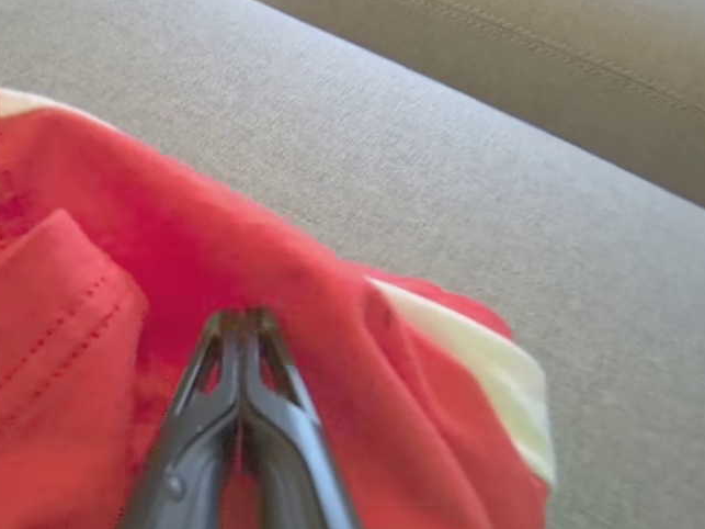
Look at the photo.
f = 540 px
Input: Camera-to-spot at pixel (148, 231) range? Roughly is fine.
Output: Approx. 12 cm
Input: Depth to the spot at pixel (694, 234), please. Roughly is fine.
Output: Approx. 24 cm
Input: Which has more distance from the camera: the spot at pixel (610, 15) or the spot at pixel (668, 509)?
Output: The spot at pixel (610, 15)
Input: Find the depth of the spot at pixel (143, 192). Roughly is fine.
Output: Approx. 12 cm
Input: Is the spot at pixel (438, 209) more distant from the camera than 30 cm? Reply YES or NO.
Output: NO
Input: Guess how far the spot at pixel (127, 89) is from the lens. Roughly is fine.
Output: Approx. 21 cm
